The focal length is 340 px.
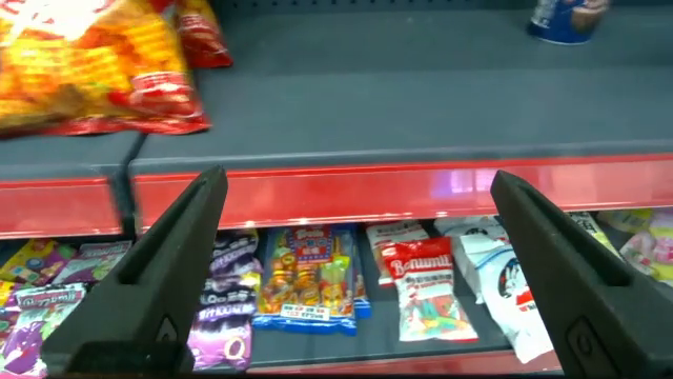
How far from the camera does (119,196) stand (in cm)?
23.1

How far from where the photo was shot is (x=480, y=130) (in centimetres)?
25.3

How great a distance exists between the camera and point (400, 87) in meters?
0.303

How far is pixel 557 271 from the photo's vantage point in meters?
0.090

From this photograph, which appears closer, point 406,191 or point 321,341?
point 406,191

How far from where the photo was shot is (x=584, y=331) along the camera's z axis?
0.080 metres

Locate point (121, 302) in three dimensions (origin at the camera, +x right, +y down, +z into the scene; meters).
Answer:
(-0.044, 0.022, 0.072)

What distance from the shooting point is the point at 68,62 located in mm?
215

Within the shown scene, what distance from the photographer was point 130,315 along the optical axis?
6.9 centimetres

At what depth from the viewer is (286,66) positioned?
33.3 cm

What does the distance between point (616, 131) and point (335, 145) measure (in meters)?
0.207

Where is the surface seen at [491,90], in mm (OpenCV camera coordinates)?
(135, -94, 299)

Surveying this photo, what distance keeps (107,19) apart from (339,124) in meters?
0.164

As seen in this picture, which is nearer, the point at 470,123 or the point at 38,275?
the point at 470,123

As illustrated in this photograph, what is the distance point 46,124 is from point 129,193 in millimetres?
83

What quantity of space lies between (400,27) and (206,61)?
0.726 feet

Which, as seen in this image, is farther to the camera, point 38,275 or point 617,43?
point 38,275

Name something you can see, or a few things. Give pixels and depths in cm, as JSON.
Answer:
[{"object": "small packs", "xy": [314, 279], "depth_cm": 57.2}]
